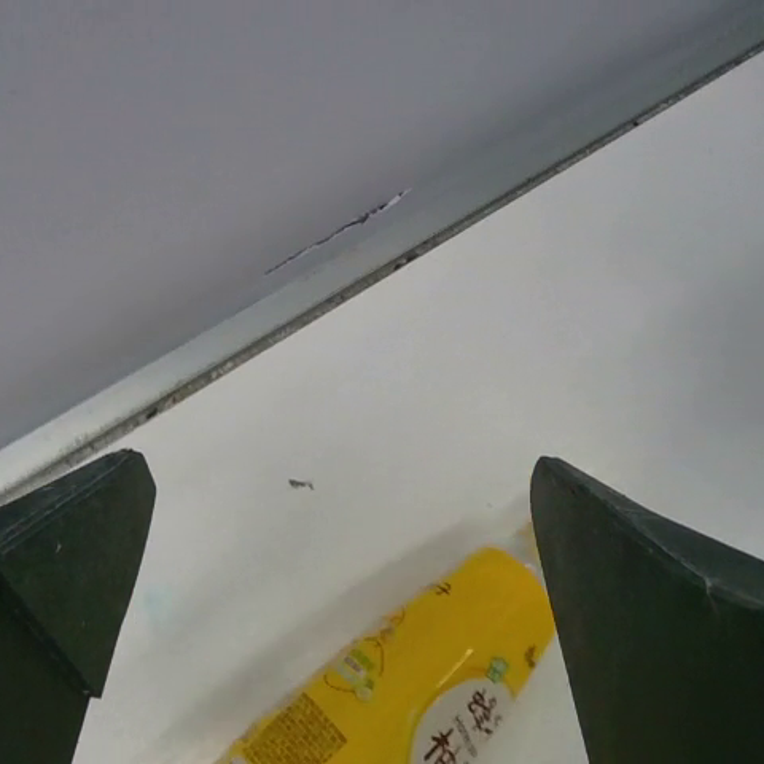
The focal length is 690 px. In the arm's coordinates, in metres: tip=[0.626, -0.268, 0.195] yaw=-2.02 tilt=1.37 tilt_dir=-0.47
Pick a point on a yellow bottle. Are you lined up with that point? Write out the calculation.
Yellow bottle: at (424, 686)
Where the gripper would land if lowered vertically: (318, 612)
Gap right in the image ~ 0.038 m
Gap up in the image ~ -0.035 m
Image right, in the arm's axes = (cos(yaw), sin(yaw)) = (cos(-2.02), sin(-2.02)) = (-0.434, -0.901)
Image up, in the arm's axes = (-sin(yaw), cos(yaw)) = (0.901, -0.434)
Move = gap right * image right + gap up * image up = 0.038 * (-0.434, -0.901) + (-0.035) * (0.901, -0.434) = (-0.048, -0.019) m
Target = tip + move = (0.626, -0.268) + (-0.048, -0.019) = (0.578, -0.287) m
Length of the move = sqrt((-0.048)**2 + (-0.019)**2) = 0.052 m
Lined up (within 0.02 m)? 0.052 >= 0.02, so no
